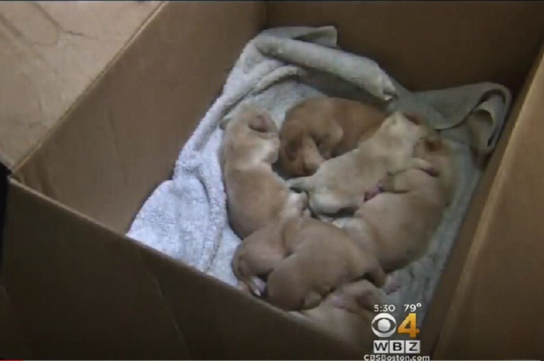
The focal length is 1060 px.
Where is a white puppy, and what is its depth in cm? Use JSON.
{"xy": [363, 166], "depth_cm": 123.7}
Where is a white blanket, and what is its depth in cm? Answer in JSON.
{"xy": [280, 89], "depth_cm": 138.7}
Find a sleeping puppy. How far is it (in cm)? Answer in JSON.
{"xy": [302, 262], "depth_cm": 111.5}
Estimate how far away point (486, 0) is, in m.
1.268
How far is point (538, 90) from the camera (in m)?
1.089
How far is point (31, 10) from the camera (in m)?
1.116
